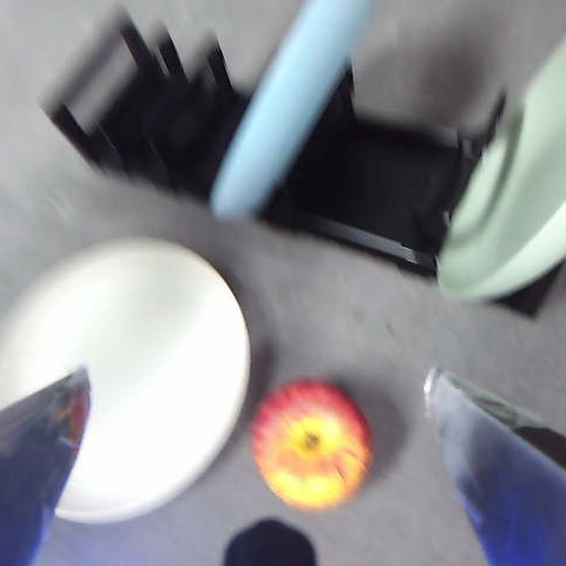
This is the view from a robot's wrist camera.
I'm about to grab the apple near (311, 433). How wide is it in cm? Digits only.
6.5

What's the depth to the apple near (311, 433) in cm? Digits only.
29.2

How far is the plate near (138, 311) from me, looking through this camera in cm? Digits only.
41.5

